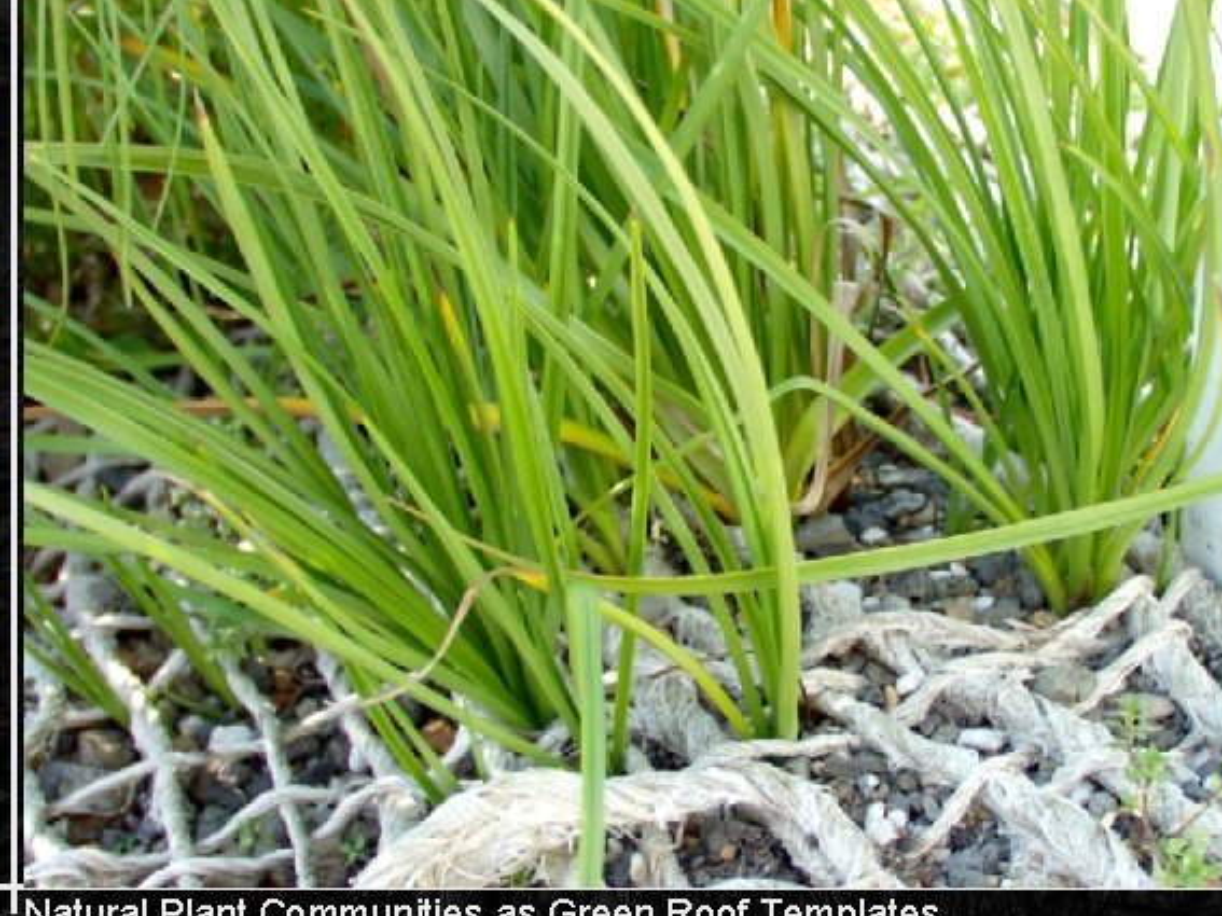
In camera coordinates, the small weed seedling located at (1141,807) has a depth of 66.7 cm.
